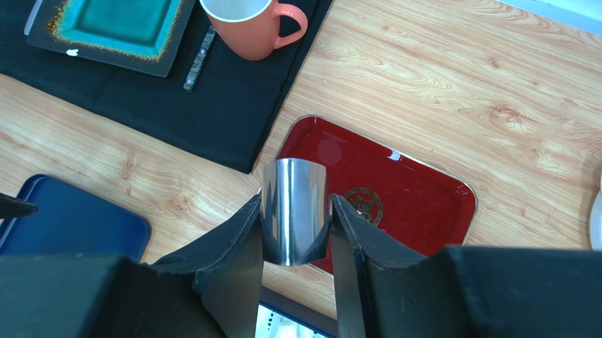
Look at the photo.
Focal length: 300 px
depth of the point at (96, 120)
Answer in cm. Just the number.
41.4
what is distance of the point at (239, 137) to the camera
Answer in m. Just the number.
0.385
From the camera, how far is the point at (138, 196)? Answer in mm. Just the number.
393
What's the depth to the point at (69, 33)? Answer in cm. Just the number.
41.5
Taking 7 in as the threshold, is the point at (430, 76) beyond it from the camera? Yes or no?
yes
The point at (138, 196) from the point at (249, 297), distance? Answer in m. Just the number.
0.348
